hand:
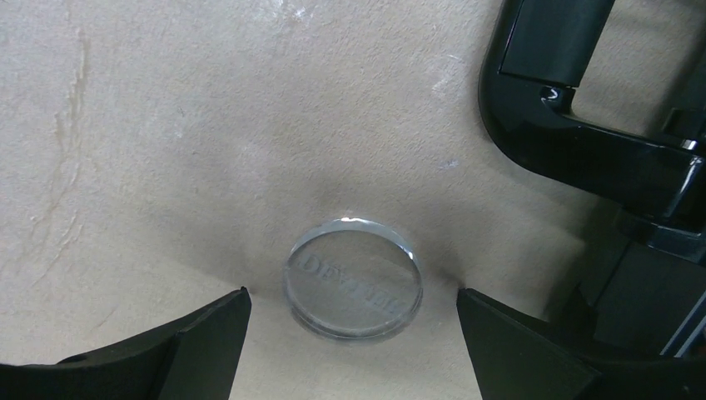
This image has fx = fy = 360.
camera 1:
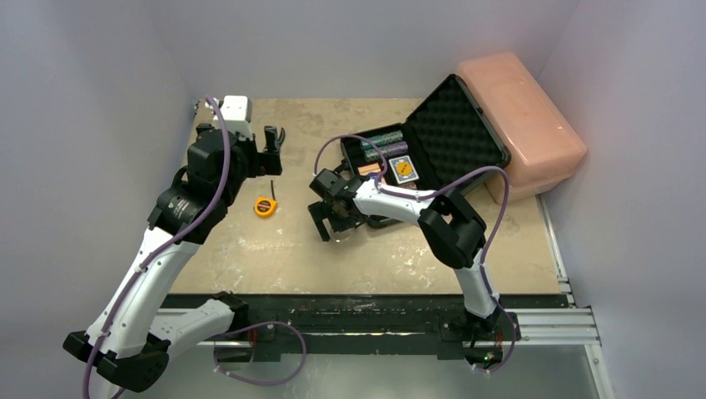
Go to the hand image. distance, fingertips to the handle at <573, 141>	94 millimeters
